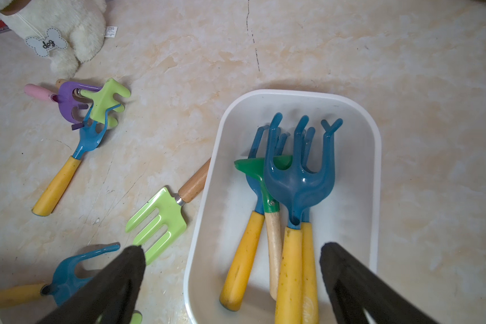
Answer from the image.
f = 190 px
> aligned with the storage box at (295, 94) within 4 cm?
no
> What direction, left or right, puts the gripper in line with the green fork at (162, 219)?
left
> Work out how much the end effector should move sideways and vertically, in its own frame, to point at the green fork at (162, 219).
left by 100 mm, then down by 119 mm
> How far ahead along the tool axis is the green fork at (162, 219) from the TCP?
143 mm
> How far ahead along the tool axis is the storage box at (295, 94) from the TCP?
157 mm
